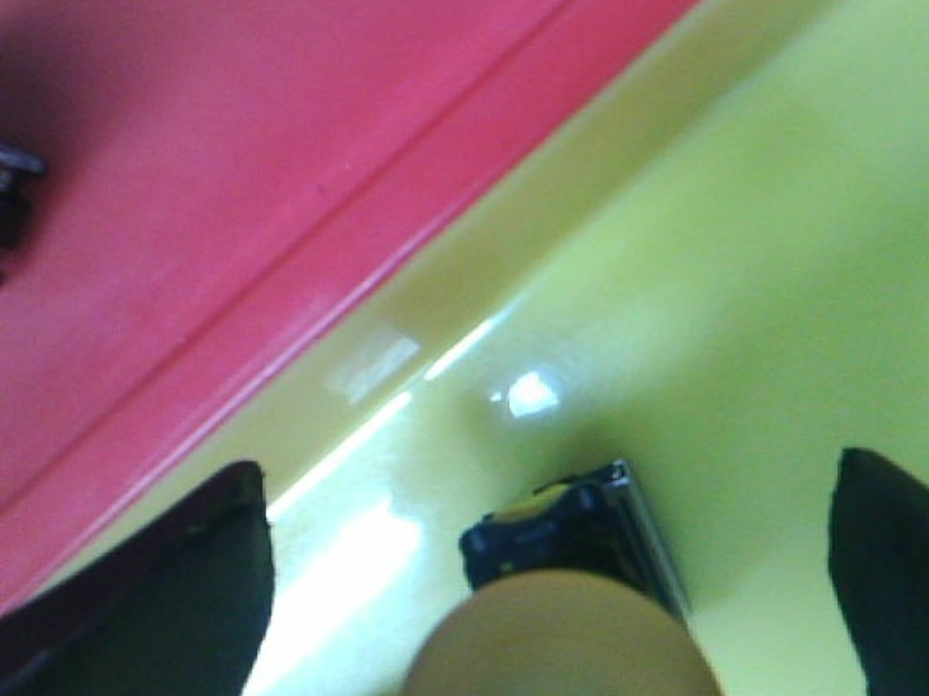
[request] To aim at the yellow tray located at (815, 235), must I shift up or down in what my camera sees?
[reply] up
[request] quick check: the yellow tray left or right of the tool tip
[reply] right
[request] Please estimate how far the yellow tray lies ahead of the gripper tips along its pointing axis.
[reply] 2.4 inches
